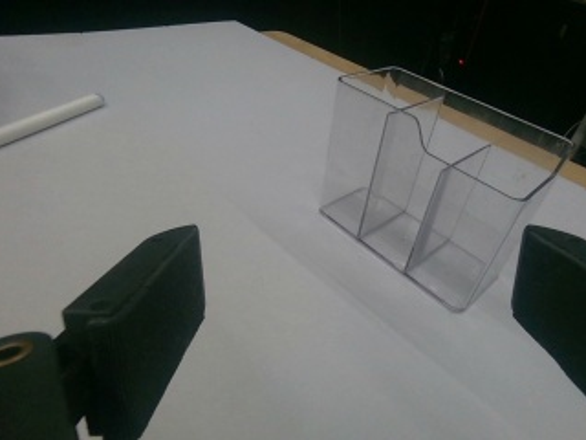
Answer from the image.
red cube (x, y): not in frame
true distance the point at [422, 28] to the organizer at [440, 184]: 167.1 centimeters
